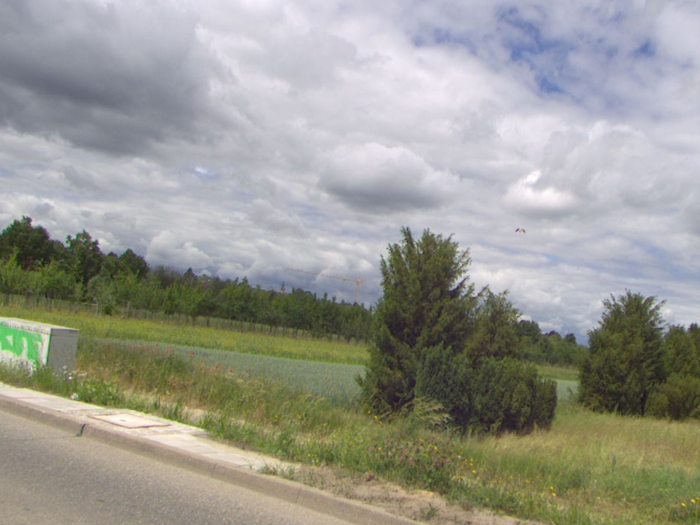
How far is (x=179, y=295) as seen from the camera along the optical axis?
74.4 meters

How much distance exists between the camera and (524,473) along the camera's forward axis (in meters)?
12.7

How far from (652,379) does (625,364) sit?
3.95 metres

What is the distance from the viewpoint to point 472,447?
1377 centimetres

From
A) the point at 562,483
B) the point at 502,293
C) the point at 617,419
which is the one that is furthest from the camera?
the point at 617,419

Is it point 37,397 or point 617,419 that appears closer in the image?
point 37,397

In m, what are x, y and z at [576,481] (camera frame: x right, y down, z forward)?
(4.12, 3.81, 11.98)

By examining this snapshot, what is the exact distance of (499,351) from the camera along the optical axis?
2160 cm

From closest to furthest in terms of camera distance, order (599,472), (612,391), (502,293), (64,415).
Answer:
(64,415) < (599,472) < (502,293) < (612,391)

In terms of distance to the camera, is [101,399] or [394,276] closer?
[101,399]

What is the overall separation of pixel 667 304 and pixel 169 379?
75.1ft

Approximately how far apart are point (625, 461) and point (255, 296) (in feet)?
221

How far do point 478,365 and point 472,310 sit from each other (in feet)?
4.89

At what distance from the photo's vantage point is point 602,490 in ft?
38.6

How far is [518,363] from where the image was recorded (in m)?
19.1

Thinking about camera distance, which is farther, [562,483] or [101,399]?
[562,483]

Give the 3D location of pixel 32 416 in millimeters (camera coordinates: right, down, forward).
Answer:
(-3434, 1643, 8038)

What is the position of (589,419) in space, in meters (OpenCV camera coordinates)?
(8.42, 5.25, 23.25)

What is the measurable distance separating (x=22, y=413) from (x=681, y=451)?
15.3 m

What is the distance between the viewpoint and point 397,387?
18194 millimetres

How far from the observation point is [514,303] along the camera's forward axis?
882 inches

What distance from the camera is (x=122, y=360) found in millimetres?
20670

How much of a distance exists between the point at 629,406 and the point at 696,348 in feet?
41.4
